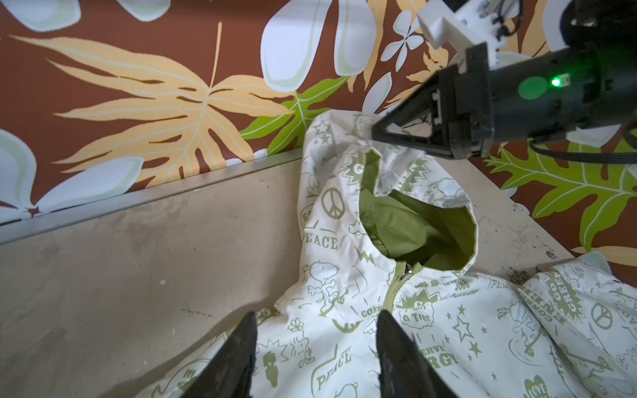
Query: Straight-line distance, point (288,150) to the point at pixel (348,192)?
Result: That's roughly 0.215 metres.
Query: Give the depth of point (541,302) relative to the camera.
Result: Approximately 0.286 metres.
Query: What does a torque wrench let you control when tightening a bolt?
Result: How tightly it is turned
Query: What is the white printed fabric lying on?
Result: A tan surface
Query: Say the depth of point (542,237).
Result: Estimated at 0.413 metres.
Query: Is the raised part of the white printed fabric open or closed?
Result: Open
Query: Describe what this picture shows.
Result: A robot gripper holds up part of a white fabric item with green doodle prints and a green lining, on a tan surface beside brown fabric with a large leaf and flower pattern.
